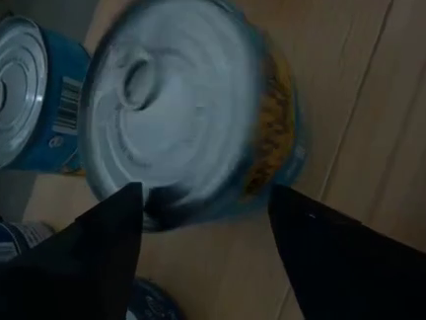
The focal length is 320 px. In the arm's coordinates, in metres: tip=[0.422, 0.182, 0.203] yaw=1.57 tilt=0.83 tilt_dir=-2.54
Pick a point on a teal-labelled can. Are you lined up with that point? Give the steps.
Teal-labelled can: pixel (190, 113)
Where the gripper would land if lowered straight down: (212, 200)
Gap right in the image ≈ 0.000 m
Gap up in the image ≈ 0.028 m
Image right, in the arm's axes = (cos(yaw), sin(yaw)) = (cos(1.57), sin(1.57)) = (0.001, 1.000)
Image up, in the arm's axes = (-sin(yaw), cos(yaw)) = (-1.000, 0.001)
Move = gap right * image right + gap up * image up = 0.000 * (0.001, 1.000) + 0.028 * (-1.000, 0.001) = (-0.028, 0.000) m
New position = tip + move = (0.422, 0.182) + (-0.028, 0.000) = (0.394, 0.182) m
Length of the move = sqrt((-0.028)^2 + 0.000^2) = 0.028 m
Lined up (within 0.02 m)? 0.028 >= 0.02, so no
